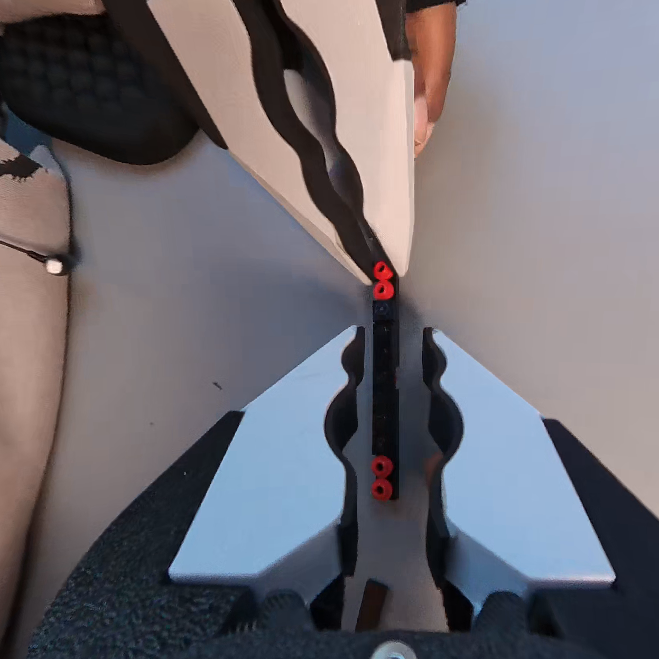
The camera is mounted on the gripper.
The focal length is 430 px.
Based on this photo, what's the distance between pixel 92,380 and pixel 437,623?
A. 13.6 inches
B. 8.5 inches

B.

Who's closer to the camera, pixel 455,378 or pixel 277,127?
A. pixel 455,378
B. pixel 277,127

A.

How far is it from pixel 277,127 over to pixel 169,296?
A. 4.8 inches
B. 9.0 inches
C. 2.6 inches

A.

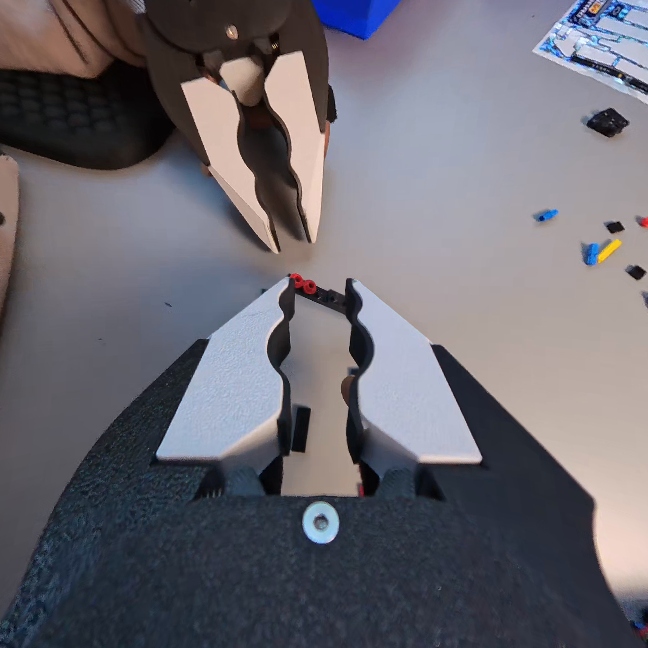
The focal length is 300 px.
Based on this photo, what's the distance between pixel 449,495 and pixel 573,231?
A. 32.4 inches
B. 17.7 inches
C. 5.3 inches
D. 9.7 inches

D.

Who's closer to the camera, pixel 301,208 or pixel 414,77?
A. pixel 301,208
B. pixel 414,77

A.

How far is it from pixel 301,208 over to pixel 414,77?
A. 7.6 inches
B. 4.7 inches

A.

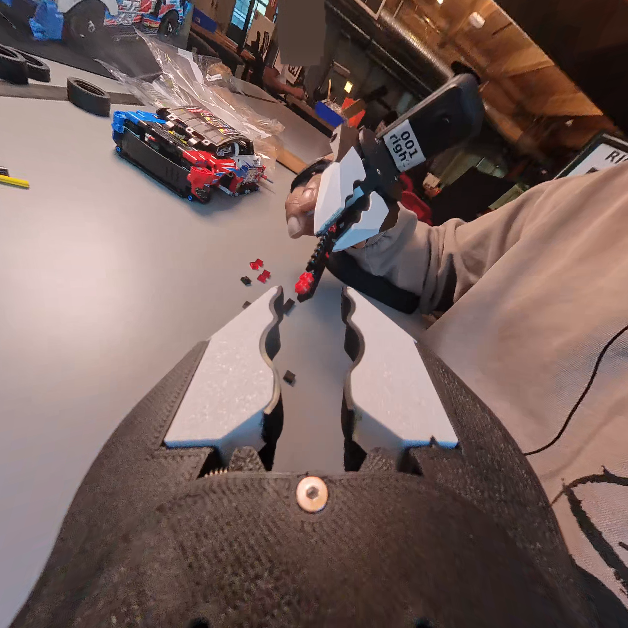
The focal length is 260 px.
Based on this photo, what's the distance between pixel 510,342 and pixel 595,248?
A. 9.4 inches
B. 43.4 inches
C. 4.4 inches
D. 20.2 inches

C.

Who's closer to the camera, pixel 182,567 or pixel 331,365?
A. pixel 331,365
B. pixel 182,567

B.

How far is it from pixel 182,567 over to pixel 74,4?
A. 111.8 inches
B. 26.0 inches
C. 53.9 inches

B.

